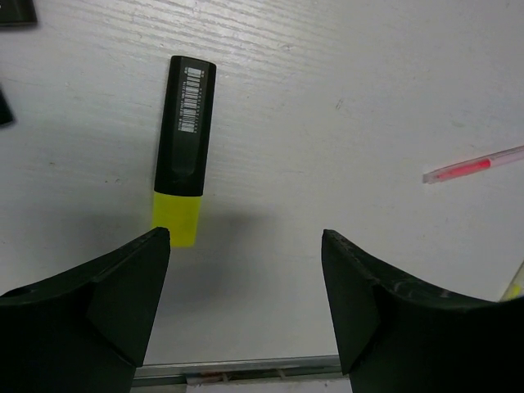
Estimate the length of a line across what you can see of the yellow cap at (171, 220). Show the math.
Actual size ≈ 2.6 cm
Endpoints: (152, 218), (197, 223)
Size in pixels = √((197 − 152)² + (223 − 218)²) = 45 px
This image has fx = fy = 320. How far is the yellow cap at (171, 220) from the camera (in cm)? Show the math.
Distance = focal length × actual size ÷ size in pixels = 320 × 2.6 ÷ 45 = 18.5 cm
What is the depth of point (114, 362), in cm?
9.4
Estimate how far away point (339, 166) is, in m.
0.221
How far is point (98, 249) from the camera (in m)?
0.193
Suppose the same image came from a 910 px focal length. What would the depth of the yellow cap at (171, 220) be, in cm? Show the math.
Distance = focal length × actual size ÷ size in pixels = 910 × 2.6 ÷ 45 = 52.6 cm
